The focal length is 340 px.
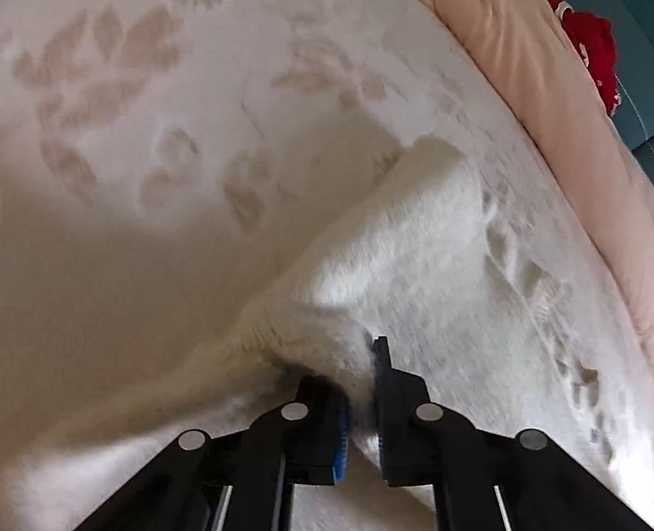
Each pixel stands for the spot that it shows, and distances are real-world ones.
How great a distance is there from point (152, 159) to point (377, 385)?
12.1 centimetres

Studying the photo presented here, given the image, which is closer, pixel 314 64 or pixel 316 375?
pixel 316 375

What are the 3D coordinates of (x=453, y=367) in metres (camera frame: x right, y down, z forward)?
(0.065, 0.054, 0.162)

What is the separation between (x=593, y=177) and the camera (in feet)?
1.609

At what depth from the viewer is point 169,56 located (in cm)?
14.0

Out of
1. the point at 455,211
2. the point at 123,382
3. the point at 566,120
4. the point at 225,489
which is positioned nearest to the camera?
the point at 225,489

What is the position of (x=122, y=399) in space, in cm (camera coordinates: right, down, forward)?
(-6.8, 4.3, 8.9)

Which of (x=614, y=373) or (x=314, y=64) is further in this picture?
(x=614, y=373)

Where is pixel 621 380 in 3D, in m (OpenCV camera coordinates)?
(0.536, 0.220, 0.418)

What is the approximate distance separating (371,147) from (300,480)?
0.619 feet

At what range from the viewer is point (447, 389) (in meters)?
0.154

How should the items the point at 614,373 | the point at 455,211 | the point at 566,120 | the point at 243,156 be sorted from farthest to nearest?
1. the point at 566,120
2. the point at 614,373
3. the point at 455,211
4. the point at 243,156

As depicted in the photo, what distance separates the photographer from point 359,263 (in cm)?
13.9

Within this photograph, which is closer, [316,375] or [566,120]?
[316,375]

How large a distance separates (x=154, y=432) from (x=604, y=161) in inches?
29.71

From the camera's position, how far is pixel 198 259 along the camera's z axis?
0.121 meters

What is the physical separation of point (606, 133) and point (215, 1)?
0.708m

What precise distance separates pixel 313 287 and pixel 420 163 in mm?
115

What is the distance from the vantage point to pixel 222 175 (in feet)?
0.455

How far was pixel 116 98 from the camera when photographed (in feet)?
0.386

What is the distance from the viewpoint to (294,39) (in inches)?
8.00

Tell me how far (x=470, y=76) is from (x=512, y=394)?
0.456 meters

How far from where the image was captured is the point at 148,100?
127 mm
